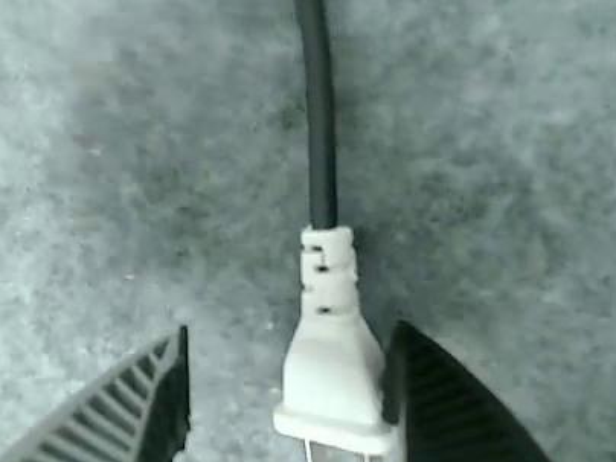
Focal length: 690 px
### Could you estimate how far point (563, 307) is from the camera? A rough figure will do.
~0.13 m.

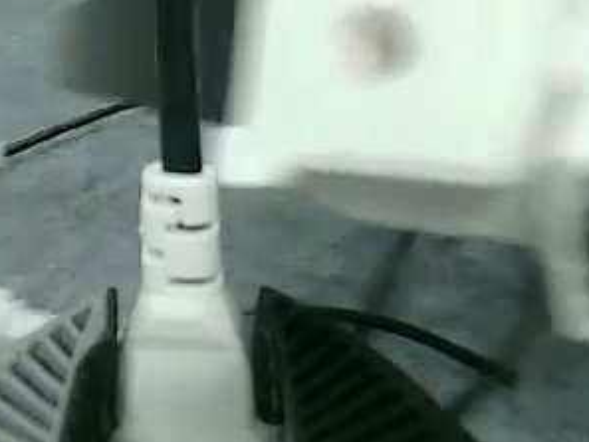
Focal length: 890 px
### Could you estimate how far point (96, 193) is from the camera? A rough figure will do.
~0.36 m.

